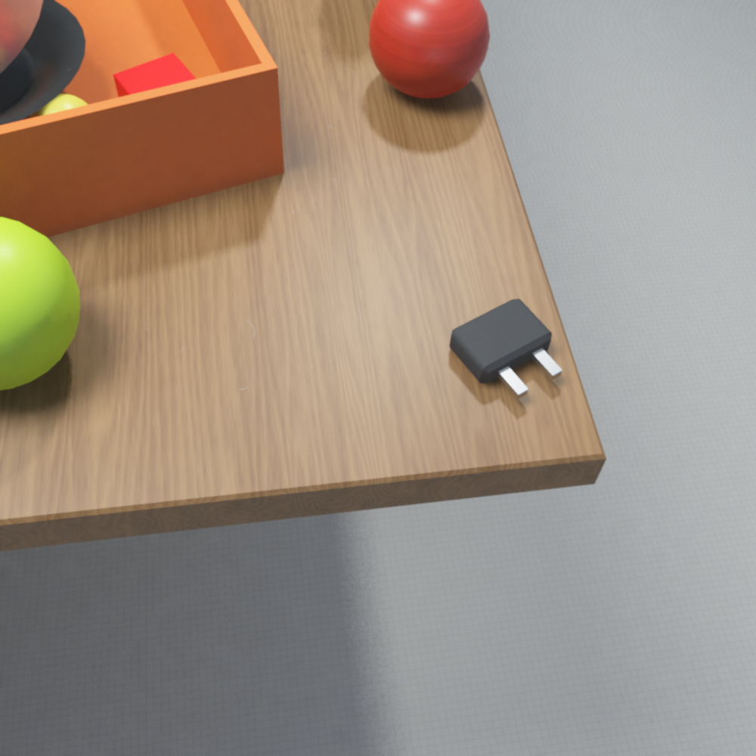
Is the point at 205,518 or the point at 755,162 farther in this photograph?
the point at 755,162

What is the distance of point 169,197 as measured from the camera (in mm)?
535

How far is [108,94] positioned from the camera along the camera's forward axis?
1.932 feet

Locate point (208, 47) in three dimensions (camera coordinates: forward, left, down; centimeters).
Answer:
(61.7, 11.3, -22.1)

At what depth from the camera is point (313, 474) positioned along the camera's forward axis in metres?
0.44

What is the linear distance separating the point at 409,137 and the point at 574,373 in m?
0.20

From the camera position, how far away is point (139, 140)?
0.50 metres

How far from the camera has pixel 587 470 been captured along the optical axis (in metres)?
0.46

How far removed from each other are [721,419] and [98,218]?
4.089 ft

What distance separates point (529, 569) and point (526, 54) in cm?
124.0

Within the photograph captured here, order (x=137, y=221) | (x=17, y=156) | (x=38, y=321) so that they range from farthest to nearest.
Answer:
(x=137, y=221), (x=17, y=156), (x=38, y=321)

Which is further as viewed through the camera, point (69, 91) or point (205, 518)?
point (69, 91)

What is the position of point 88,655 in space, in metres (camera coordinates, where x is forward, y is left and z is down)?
(1.268, 0.398, 0.381)

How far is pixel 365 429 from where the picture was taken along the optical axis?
455 millimetres

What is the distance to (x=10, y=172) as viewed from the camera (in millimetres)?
478

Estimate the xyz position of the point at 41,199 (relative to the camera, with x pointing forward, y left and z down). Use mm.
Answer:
(499, 182, -97)

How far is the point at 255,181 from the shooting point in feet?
1.81

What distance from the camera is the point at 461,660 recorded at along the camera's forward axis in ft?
4.20

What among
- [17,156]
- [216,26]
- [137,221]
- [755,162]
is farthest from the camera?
[755,162]

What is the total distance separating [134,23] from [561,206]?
1281 millimetres

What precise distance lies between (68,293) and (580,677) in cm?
104.2

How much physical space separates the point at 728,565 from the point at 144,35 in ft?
3.72
